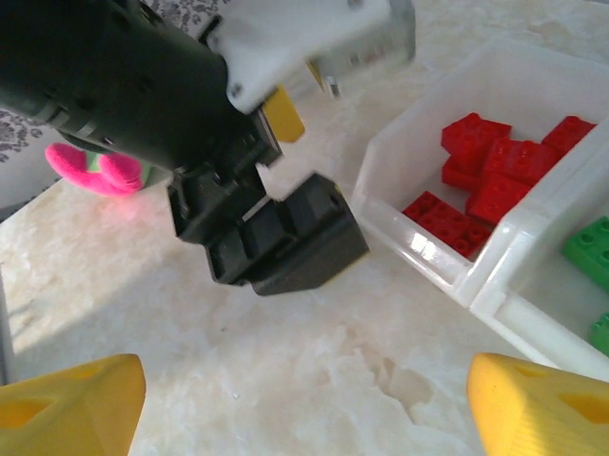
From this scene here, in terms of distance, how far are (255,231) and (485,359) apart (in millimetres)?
103

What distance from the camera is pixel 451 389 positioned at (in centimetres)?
24.8

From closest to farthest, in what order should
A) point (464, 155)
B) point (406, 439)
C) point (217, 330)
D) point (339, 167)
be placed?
point (406, 439) < point (464, 155) < point (217, 330) < point (339, 167)

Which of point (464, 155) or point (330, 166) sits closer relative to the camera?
point (464, 155)

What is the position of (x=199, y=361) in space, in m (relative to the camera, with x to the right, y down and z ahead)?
(-0.089, 0.110, 0.317)

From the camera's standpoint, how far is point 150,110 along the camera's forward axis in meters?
0.137

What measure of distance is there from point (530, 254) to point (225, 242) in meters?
0.170

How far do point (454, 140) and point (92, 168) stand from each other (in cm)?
38.8

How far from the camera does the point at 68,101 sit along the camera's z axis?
122 millimetres

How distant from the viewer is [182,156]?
15.7cm

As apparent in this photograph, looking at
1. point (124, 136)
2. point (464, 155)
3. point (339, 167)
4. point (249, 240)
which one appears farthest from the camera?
point (339, 167)

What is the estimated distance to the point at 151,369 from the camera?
32.7cm

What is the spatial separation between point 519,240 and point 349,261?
10.1 centimetres

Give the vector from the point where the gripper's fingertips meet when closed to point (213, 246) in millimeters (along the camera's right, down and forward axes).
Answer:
(-43, -29, 80)

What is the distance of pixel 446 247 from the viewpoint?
0.253m

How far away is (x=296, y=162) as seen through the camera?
0.406m

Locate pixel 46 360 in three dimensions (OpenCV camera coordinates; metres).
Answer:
(-0.257, 0.128, 0.368)

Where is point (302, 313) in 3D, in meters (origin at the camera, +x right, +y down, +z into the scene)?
(-0.002, 0.068, 0.311)

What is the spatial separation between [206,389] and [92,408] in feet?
0.825

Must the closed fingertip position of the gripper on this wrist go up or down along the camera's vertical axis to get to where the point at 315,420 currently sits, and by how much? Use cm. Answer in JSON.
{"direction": "down", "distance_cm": 9.9}

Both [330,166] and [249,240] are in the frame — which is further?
[330,166]

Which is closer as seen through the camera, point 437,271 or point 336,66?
point 336,66

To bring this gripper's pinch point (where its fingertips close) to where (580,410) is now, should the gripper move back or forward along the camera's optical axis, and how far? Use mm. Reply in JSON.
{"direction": "back", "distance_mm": 21}

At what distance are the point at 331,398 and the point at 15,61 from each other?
0.839 feet

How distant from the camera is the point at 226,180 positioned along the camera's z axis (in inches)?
6.02

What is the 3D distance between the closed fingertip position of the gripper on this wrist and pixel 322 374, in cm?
20.0

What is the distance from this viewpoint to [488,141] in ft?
0.952
